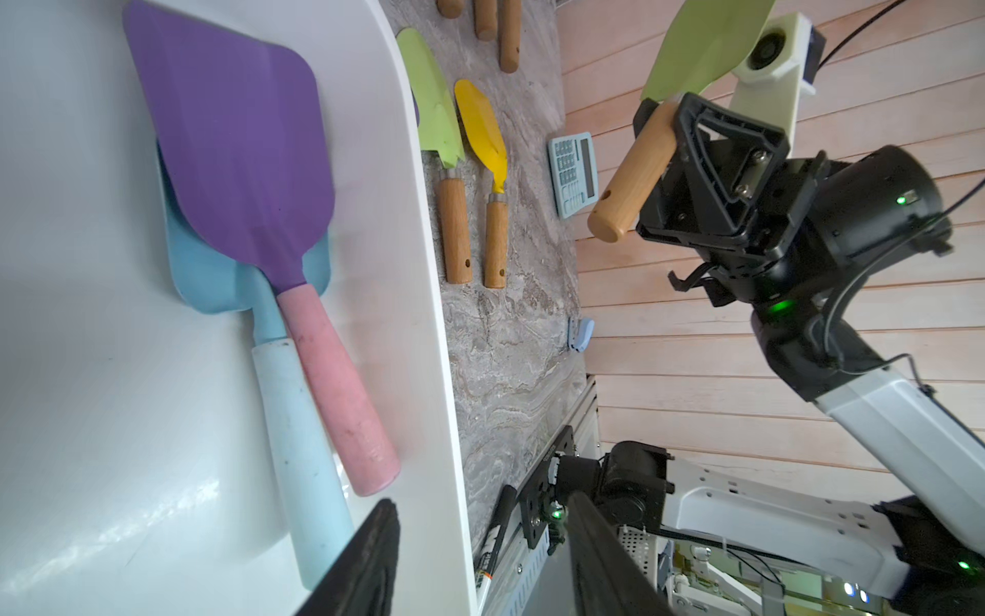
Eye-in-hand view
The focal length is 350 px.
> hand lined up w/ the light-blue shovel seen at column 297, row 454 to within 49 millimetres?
no
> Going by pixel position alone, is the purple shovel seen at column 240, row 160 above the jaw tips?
yes
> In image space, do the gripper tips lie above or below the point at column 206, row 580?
above
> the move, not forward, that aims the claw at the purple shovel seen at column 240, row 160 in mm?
left by 103 millimetres / up by 77 millimetres
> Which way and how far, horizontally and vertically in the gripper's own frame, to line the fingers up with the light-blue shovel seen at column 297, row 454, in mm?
left by 79 millimetres / down by 28 millimetres
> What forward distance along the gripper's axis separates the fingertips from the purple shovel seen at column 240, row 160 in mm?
96 millimetres
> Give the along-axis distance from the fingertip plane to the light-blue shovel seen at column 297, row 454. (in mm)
44 millimetres
